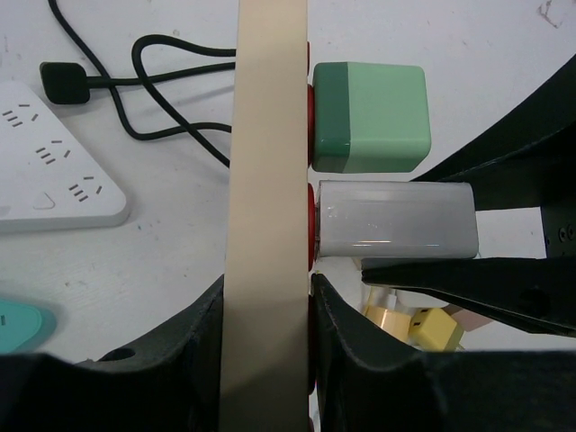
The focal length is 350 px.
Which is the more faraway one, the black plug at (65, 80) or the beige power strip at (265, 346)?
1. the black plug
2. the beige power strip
1
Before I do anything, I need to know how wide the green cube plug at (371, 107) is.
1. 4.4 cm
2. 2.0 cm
1
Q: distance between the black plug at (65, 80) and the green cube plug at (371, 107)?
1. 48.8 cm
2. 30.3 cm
2
